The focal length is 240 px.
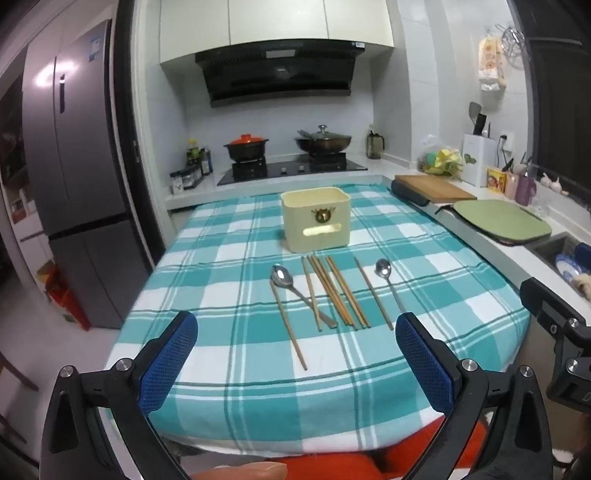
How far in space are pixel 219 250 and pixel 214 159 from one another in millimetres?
1037

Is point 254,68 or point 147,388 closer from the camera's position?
point 147,388

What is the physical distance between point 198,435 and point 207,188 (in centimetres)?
111.0

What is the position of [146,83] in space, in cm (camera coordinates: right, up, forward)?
(-67.1, 71.6, 74.3)

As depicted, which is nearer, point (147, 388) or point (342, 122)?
point (147, 388)

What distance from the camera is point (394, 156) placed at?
1302mm

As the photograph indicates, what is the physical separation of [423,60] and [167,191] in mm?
1507

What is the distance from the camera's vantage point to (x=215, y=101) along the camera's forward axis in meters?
1.210

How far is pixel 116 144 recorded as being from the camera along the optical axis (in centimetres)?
79.1

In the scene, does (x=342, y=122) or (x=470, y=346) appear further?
(x=342, y=122)

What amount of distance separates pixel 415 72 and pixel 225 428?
1.515 m

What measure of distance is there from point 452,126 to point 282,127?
104.3cm

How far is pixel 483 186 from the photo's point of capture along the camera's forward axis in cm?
85.0

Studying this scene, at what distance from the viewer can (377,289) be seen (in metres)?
0.454

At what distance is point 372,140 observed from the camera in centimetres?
141.5

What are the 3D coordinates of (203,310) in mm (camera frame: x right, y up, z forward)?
(-188, -144, 448)

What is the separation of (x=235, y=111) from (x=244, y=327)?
142.3cm

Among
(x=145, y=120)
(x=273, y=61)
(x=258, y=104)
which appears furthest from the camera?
(x=258, y=104)

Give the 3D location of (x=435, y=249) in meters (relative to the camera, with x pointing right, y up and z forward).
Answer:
(0.372, -0.024, 0.552)

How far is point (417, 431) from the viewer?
0.674ft

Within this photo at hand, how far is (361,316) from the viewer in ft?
1.286

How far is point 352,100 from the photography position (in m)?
1.397

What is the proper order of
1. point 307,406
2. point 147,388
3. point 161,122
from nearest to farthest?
point 147,388 < point 307,406 < point 161,122
